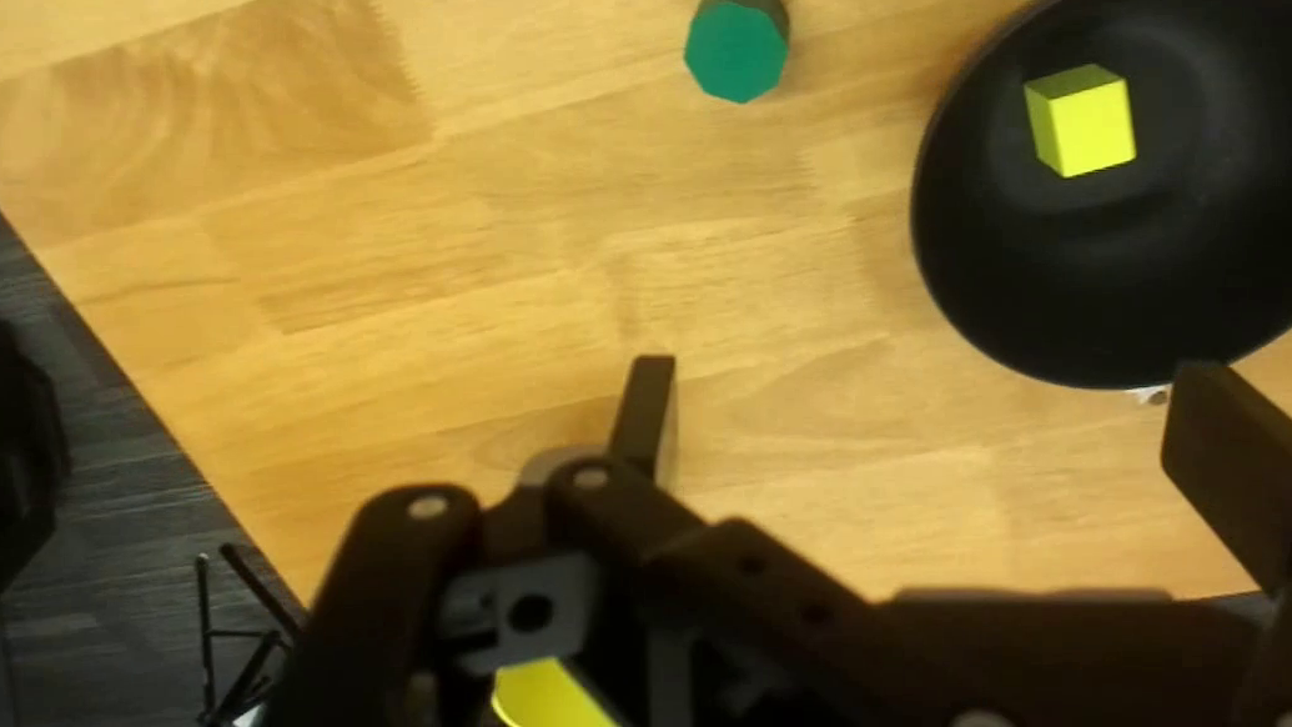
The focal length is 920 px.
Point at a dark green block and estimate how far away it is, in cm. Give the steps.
Position in the image: (735, 50)
Edges: (688, 28), (788, 53)
Apparent span = sqrt((788 - 688)**2 + (53 - 28)**2) = 103 px
True span ~ 3.9 cm
Distance = focal length * true span / apparent span = 920 * 3.9 / 103 = 34.8 cm
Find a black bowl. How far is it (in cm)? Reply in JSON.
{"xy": [1267, 204], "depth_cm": 38.1}
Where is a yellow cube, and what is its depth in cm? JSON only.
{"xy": [1082, 139], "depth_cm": 36.5}
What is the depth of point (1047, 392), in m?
0.465
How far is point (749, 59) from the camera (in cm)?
34.9
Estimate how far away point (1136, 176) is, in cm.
40.1
